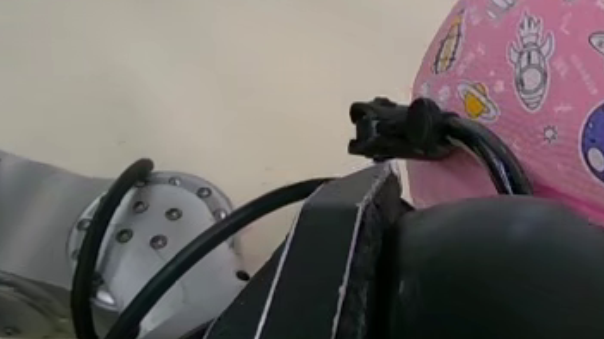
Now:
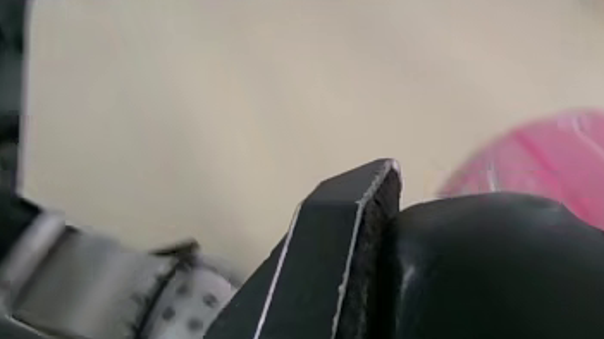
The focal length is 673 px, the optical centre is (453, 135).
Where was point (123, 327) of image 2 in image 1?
[67, 259]
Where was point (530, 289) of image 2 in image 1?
on the gripper
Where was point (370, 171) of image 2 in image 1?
on the gripper
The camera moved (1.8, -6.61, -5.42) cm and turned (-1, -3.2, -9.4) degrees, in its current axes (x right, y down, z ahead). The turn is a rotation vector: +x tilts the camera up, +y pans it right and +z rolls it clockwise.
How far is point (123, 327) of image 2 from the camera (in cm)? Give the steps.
Match in image 1: (67, 259)
Lens distortion: too large to triangulate
Depth by eye ≈ 29.7 cm
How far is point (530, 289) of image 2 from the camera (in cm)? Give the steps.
Match in image 1: it moves with the camera, so can't triangulate
Depth by eye ≈ 7.4 cm
